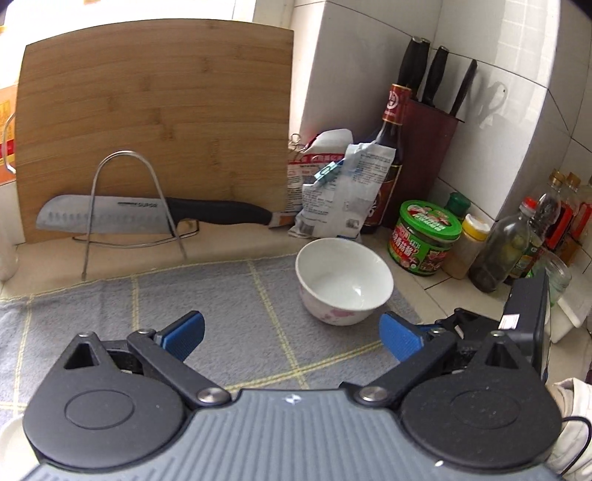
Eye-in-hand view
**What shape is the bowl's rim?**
The bowl's rim is round.

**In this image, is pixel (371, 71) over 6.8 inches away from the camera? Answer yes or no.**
yes

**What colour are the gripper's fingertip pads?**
Blue

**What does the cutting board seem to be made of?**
Wood or bamboo

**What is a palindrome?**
A palindrome is a word or phrase that reads the same forwards and backwards.

